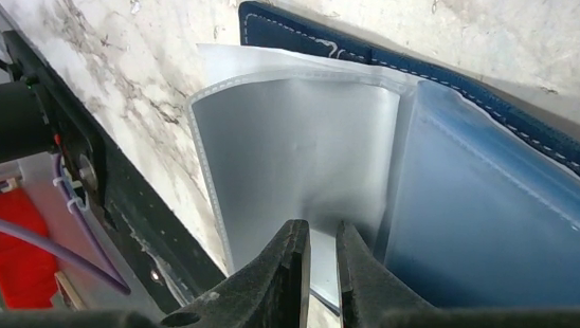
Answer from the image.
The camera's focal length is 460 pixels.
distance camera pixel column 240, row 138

15.5 centimetres

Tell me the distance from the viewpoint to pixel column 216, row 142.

15.8 centimetres

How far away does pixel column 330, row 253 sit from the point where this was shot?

15.7 centimetres

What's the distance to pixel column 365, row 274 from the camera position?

9.5 centimetres

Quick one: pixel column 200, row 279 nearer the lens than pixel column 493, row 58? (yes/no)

no

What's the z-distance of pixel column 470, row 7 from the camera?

9.7 centimetres

